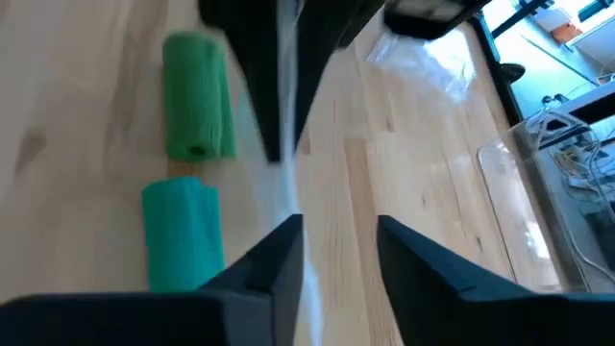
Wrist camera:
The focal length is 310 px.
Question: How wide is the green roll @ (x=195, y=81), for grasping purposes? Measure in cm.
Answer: About 5.2 centimeters.

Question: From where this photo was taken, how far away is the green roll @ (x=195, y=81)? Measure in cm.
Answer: About 24.1 centimeters.

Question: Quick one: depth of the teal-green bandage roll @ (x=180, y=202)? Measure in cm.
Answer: About 20.2 centimeters.

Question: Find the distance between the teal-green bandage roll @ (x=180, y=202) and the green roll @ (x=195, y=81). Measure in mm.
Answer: About 99 millimeters.

